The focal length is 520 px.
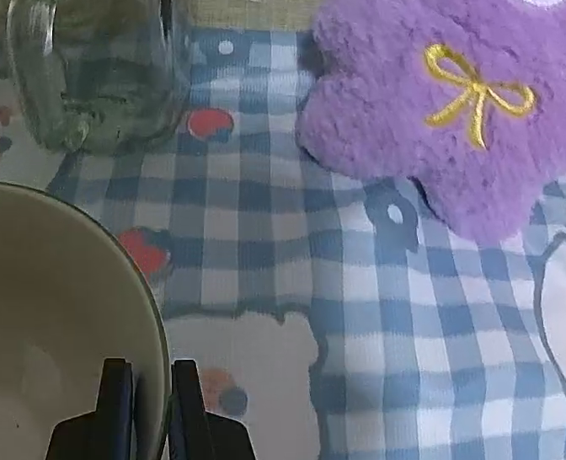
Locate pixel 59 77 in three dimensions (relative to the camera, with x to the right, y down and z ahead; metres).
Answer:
(-0.076, -0.055, 0.165)

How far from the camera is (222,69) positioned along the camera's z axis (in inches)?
10.38

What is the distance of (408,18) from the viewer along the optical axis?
178 mm

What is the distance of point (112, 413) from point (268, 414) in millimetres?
95

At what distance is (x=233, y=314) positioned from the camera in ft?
0.633

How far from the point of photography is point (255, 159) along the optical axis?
23.6cm

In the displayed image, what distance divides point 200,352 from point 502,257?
0.476ft

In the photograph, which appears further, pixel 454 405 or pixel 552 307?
pixel 552 307

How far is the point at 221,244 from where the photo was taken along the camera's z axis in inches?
8.26

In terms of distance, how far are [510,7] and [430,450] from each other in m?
0.159

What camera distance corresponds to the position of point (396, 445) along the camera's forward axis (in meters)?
0.178

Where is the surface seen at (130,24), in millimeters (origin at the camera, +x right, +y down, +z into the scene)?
(-49, -71, 162)

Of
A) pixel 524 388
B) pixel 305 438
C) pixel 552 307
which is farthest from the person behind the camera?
pixel 552 307

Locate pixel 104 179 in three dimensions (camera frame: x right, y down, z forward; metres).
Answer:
(-0.077, -0.022, 0.217)

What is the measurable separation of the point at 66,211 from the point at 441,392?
0.498ft

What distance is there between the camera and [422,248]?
0.223 metres

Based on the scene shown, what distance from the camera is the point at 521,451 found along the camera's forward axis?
0.601ft

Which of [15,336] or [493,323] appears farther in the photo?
[493,323]

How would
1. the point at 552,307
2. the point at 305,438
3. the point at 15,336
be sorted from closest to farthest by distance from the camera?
the point at 15,336
the point at 305,438
the point at 552,307

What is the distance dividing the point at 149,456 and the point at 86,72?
13.0cm

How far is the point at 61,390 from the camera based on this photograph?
0.145m

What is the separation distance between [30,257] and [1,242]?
11 millimetres

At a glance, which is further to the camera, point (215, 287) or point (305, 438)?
point (215, 287)
